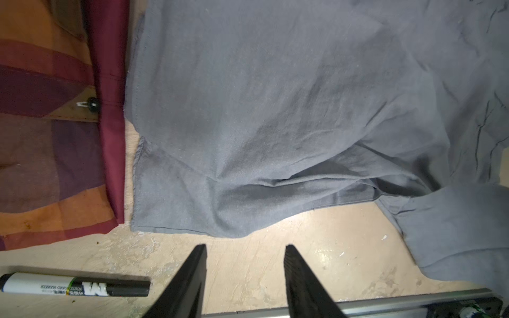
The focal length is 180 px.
Relative to the marker near 66,284, which way, right or left in the camera view, is the gripper's sideways misalignment?
right
If the marker near 66,284 were knocked straight sideways toward the closer of the photo's left and right edges, which edge would it head for, right or left?
left
